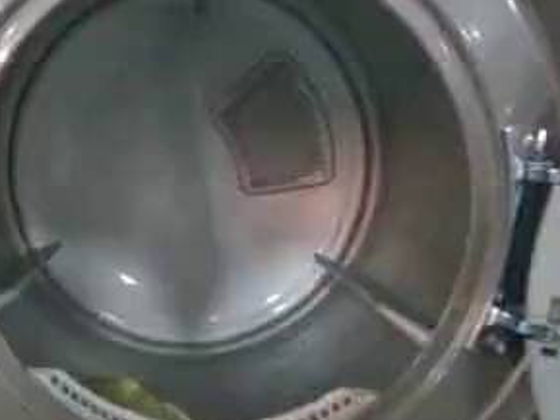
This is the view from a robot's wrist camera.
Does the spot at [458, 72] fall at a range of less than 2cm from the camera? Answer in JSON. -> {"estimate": false}
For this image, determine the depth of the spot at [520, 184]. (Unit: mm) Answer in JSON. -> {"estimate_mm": 39}
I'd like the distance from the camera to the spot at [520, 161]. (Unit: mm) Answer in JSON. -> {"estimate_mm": 39}
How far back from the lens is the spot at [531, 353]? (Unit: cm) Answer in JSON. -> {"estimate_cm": 3.7}
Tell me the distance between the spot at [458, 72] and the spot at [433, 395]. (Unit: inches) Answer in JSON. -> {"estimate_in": 0.8}
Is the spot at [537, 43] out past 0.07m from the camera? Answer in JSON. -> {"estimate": false}
